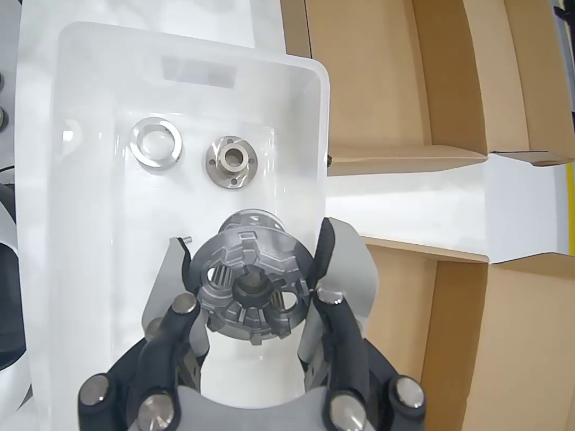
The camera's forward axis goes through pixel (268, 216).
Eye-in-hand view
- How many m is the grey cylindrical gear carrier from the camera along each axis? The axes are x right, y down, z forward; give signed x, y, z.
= (-0.005, 0.029, 0.116)
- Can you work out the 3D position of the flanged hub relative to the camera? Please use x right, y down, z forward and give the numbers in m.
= (-0.035, -0.072, 0.282)
